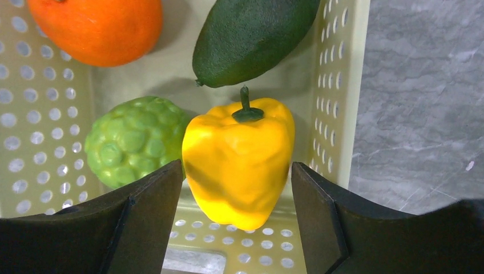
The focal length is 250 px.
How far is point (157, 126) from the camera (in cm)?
15.8
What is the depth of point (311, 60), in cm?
18.9
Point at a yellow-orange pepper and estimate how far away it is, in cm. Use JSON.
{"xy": [237, 146], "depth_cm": 13.6}
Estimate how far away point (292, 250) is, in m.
0.177
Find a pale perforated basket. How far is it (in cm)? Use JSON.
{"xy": [59, 92], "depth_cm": 18.4}
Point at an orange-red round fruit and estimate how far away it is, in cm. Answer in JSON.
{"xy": [106, 31], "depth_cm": 14.1}
